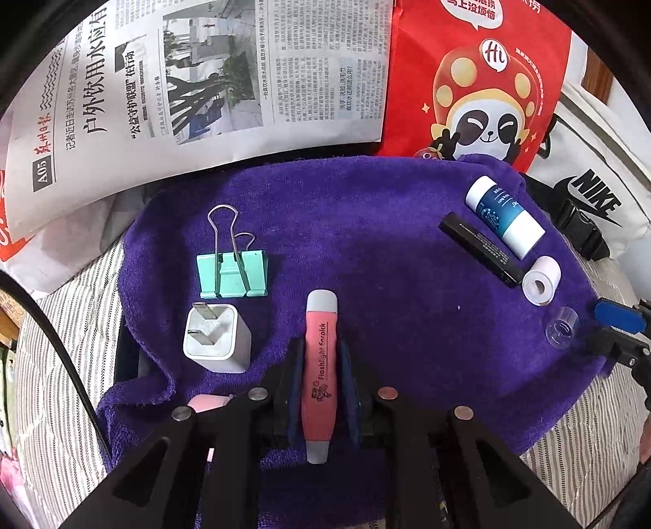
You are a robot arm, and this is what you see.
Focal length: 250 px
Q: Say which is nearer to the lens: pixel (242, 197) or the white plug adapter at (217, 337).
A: the white plug adapter at (217, 337)
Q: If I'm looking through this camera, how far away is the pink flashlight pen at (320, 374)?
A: approximately 10.9 cm
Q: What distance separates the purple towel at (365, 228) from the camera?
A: approximately 17.3 cm
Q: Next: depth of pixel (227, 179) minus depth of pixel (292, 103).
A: approximately 2.3 cm
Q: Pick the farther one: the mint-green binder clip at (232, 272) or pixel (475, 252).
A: pixel (475, 252)
